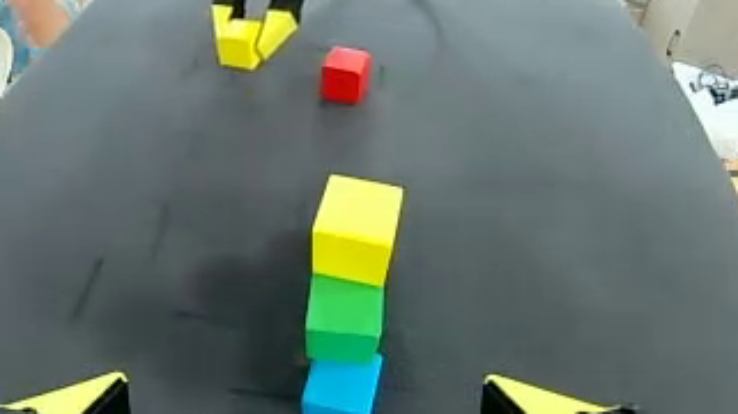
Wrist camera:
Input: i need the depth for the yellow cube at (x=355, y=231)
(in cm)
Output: About 18.0 centimetres
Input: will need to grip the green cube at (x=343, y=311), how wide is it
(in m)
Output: About 0.030 metres
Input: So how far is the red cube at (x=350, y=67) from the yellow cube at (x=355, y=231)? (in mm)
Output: About 204 millimetres
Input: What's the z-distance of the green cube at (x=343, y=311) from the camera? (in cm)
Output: About 19.0 centimetres
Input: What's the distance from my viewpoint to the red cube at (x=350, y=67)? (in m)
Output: About 0.350 metres
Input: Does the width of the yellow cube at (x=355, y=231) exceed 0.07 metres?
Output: No
